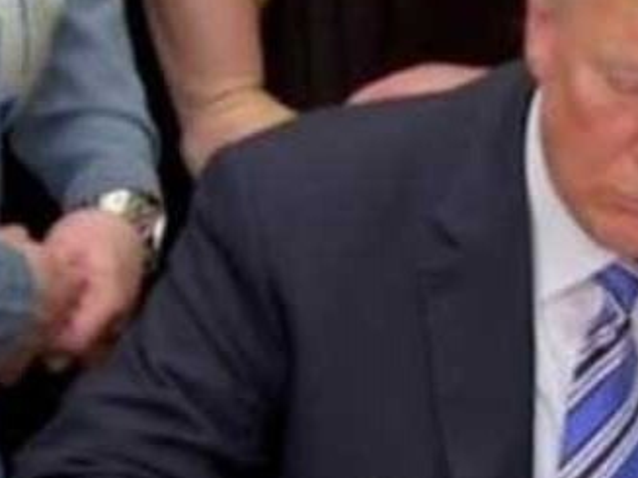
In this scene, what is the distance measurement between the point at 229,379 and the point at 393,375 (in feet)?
0.39

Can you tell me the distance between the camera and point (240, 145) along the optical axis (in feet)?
8.42

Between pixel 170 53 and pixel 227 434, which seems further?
pixel 170 53

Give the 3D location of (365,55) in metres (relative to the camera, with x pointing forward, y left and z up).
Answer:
(3.17, -0.04, 0.17)

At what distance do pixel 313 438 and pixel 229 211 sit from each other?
178mm

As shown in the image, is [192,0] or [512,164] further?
[192,0]

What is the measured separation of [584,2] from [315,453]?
376 millimetres

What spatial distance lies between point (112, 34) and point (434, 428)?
1.84 feet

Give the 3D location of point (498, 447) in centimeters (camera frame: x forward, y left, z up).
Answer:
(247, -13, -15)

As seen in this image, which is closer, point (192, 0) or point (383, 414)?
point (383, 414)

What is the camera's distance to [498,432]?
2473 mm

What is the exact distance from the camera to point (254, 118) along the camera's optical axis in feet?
10.2

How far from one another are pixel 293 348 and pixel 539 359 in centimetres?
18

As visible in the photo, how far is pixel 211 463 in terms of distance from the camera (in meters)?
2.47

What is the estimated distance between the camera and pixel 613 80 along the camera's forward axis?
2423 millimetres

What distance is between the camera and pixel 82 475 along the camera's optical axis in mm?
2428

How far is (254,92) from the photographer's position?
3.14m

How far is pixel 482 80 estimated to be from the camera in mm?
2624

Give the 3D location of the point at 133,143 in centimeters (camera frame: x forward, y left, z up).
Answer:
(284, 15, 8)

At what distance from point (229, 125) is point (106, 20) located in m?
0.28

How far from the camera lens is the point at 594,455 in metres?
2.48
